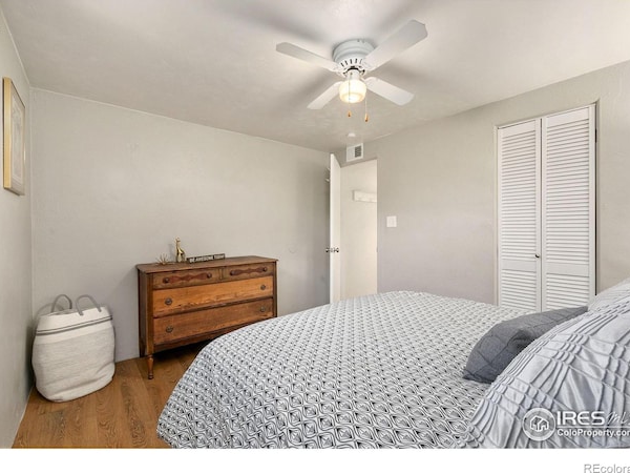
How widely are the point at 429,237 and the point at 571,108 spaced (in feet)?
4.74

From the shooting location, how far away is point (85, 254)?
239 centimetres

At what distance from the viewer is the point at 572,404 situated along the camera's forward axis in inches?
20.8

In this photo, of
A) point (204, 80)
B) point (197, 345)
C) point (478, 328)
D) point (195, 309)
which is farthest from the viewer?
point (197, 345)

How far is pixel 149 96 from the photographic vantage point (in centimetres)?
228

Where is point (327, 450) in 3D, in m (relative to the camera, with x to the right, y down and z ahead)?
(0.02, 0.44, 0.58)

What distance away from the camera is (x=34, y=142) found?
7.12ft

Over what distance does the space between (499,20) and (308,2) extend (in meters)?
0.98

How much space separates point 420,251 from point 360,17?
222 cm

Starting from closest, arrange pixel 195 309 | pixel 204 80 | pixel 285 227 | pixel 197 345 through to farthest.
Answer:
1. pixel 204 80
2. pixel 195 309
3. pixel 197 345
4. pixel 285 227

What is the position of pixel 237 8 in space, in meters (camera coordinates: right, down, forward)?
(-0.37, -1.09, 1.38)

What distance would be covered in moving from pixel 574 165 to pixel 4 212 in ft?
11.7

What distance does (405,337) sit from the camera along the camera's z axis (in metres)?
1.25

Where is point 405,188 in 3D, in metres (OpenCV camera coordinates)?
(1.00, -0.52, 3.14)

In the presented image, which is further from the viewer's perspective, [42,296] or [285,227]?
[285,227]

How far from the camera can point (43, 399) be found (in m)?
1.93

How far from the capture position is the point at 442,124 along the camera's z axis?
280 centimetres

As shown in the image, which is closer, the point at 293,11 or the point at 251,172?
the point at 293,11

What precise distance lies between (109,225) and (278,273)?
1793 millimetres

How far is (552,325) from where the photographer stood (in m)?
0.90

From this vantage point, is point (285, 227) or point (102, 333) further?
point (285, 227)

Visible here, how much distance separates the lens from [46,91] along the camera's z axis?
7.20ft

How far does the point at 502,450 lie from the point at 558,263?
2.25m
